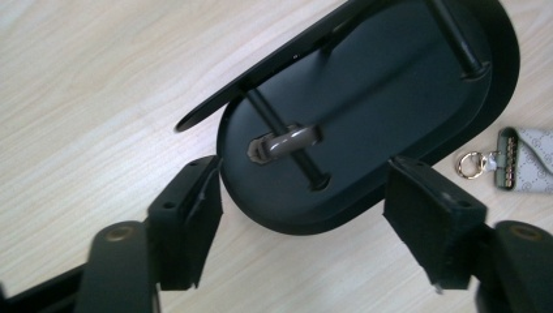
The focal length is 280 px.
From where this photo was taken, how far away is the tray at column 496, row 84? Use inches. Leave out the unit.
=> 10.7
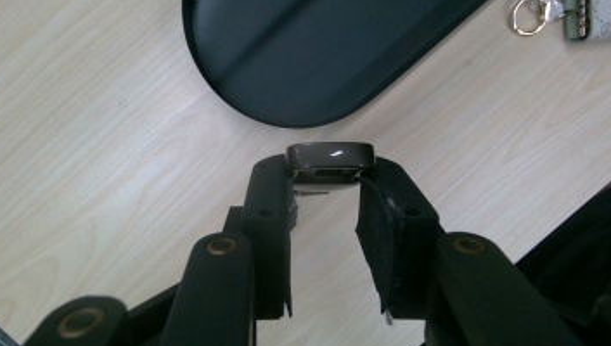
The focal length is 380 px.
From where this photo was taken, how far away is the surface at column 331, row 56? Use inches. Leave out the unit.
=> 10.9
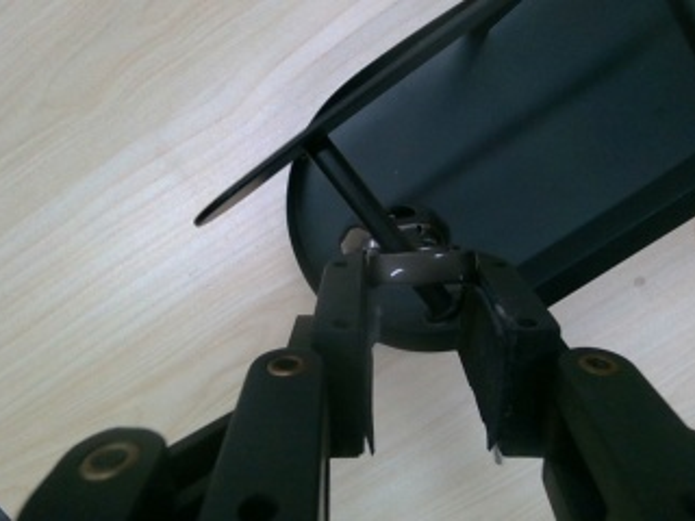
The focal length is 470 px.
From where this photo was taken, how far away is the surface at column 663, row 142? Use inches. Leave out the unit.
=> 9.9
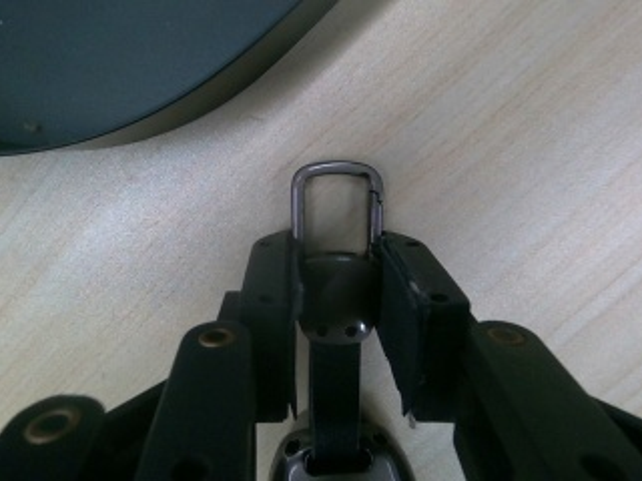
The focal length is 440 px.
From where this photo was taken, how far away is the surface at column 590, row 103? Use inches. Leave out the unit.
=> 4.1
